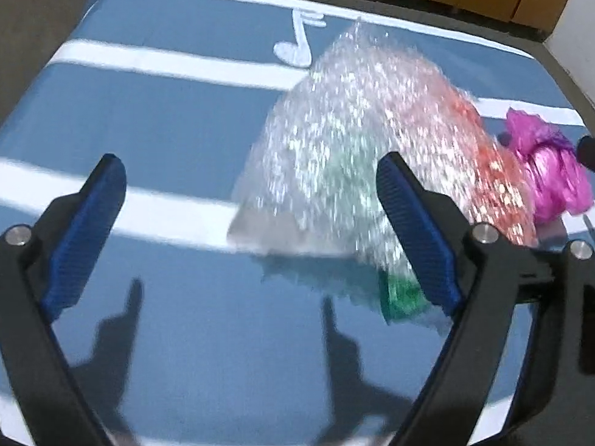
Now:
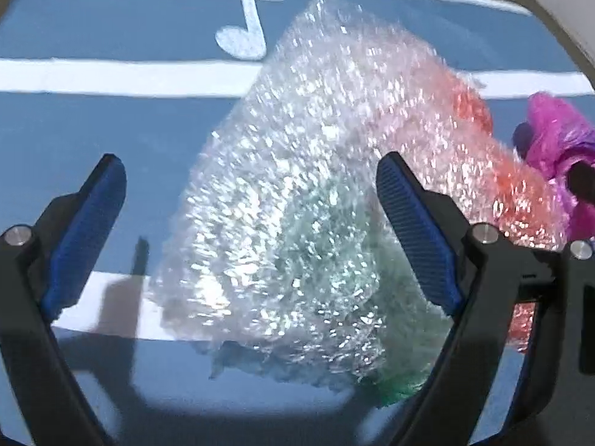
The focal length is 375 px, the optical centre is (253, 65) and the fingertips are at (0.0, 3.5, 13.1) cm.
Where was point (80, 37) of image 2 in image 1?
[162, 34]
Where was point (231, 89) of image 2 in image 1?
[283, 85]
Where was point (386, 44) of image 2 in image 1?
[403, 54]
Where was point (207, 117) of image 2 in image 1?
[263, 103]
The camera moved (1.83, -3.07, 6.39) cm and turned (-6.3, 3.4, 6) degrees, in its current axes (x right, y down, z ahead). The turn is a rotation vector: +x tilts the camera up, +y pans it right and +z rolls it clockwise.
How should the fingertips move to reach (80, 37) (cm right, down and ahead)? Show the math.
Match in image 1: (162, 34)
Lens distortion: too large to triangulate
Depth by eye ≈ 23.2 cm
Right of the camera ≈ -11.6 cm
Down from the camera ≈ -1.9 cm
Offset = (right, down, depth) − fingertips = (-11.6, -1.9, 23.2) − (0.0, 3.5, 13.1) = (-11.6, -5.4, 10.1) cm
Between the fingers? no
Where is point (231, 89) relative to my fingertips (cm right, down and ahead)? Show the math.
Match in image 1: (283, 85)
Lens distortion: small
With the camera's turn undone = (283, 85) rotated by (6.3, -3.4, -6) degrees = (260, 42)
Disparity in y = 42 − 89 = -47 px
Pixels from centre = 42 − 65 = -23 px
Depth = (focal length × move down − pixels from centre × move ahead) / disparity = (375 × (-3.07) − (-23) × 6.39) / (-47) = (-1151.25 − (-146.97)) / (-47) = -1004.28 / (-47) = 21.4 cm
Right of the camera = (x − centre x) × depth / focal length = (231 − 253) × 21.4 / 375 = -1.3 cm
Down from the camera = (y − centre y) × depth / focal length = (89 − 65) × 21.4 / 375 = 1.4 cm
Offset = (right, down, depth) − fingertips = (-1.3, 1.4, 21.4) − (0.0, 3.5, 13.1) = (-1.3, -2.1, 8.3) cm
Between the fingers? no
